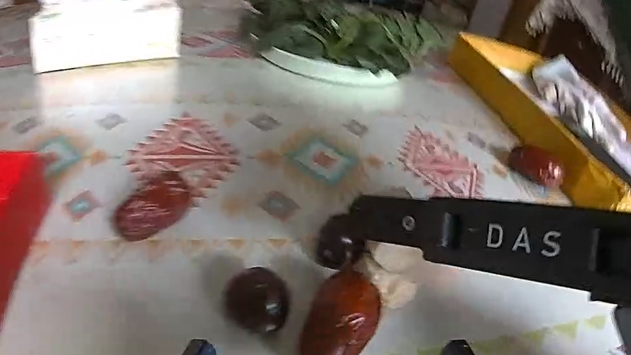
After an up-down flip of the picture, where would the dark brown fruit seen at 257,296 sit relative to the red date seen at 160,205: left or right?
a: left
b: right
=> b
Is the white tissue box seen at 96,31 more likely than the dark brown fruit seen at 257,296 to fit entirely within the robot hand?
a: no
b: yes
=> a
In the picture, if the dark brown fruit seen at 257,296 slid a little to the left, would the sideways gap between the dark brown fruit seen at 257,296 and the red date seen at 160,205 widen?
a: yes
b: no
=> b
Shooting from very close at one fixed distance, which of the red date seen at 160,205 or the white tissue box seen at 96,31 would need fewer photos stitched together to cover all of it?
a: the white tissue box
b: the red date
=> b
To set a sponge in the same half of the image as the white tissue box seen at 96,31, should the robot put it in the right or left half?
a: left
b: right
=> a
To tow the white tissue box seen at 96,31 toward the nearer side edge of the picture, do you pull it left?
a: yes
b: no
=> a
